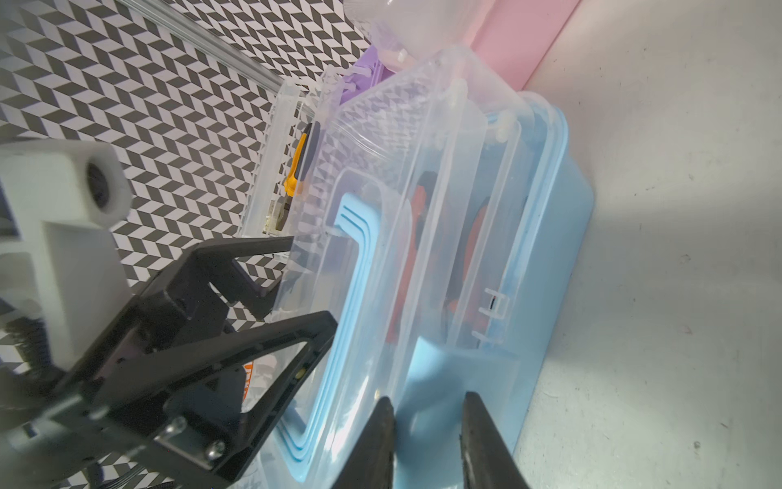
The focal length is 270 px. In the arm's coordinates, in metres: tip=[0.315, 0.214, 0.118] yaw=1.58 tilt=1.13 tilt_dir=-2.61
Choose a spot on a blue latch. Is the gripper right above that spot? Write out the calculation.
Blue latch: pixel (444, 382)
Going straight down, the gripper lands at: (542, 401)
Error right in the picture ≈ 0.016 m, ignoring height (the point only appears left of the landing spot because of the viewpoint)
Error up in the picture ≈ 0.008 m
Picture right, in the arm's axes = (cos(yaw), sin(yaw)) = (cos(1.58), sin(1.58)) = (-0.009, 1.000)
Picture up, in the arm's axes = (-sin(yaw), cos(yaw)) = (-1.000, -0.009)
Move = error right · picture right + error up · picture up = 0.016 · (-0.009, 1.000) + 0.008 · (-1.000, -0.009) = (-0.008, 0.016) m
New position = tip + move = (0.315, 0.214) + (-0.008, 0.016) = (0.307, 0.230) m
Distance to move = √((-0.008)² + 0.016²) = 0.018 m
Lined up (within 0.02 m)? 0.018 < 0.02, so yes
